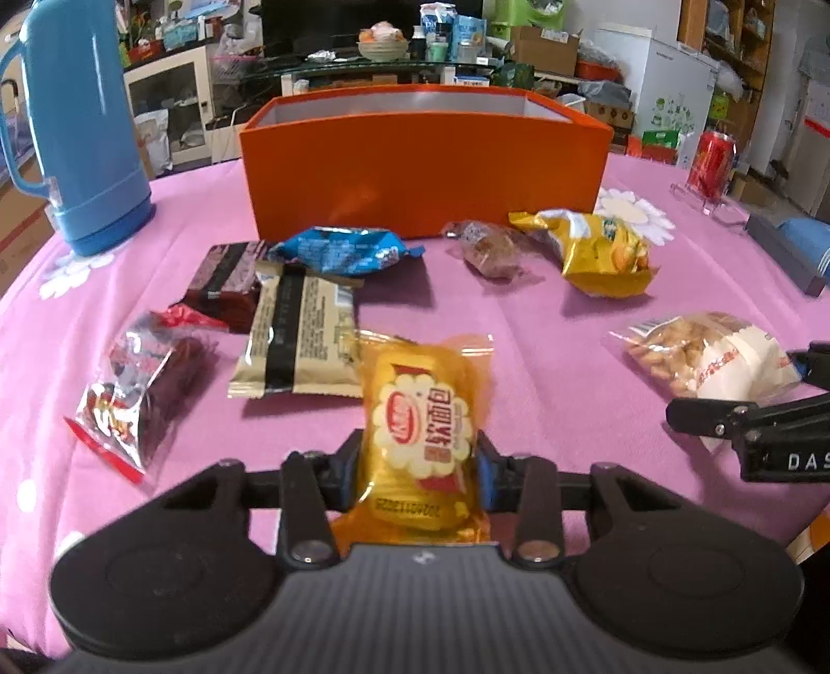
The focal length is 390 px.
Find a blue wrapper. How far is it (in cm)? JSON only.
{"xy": [347, 249], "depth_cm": 22.3}
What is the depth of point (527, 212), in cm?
29.8
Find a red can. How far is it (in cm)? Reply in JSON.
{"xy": [711, 160], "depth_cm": 41.8}
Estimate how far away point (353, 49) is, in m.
1.327
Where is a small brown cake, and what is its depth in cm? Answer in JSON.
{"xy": [487, 249], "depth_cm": 25.1}
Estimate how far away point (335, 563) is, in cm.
5.8
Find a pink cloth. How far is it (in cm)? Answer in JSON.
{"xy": [519, 322], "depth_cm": 23.5}
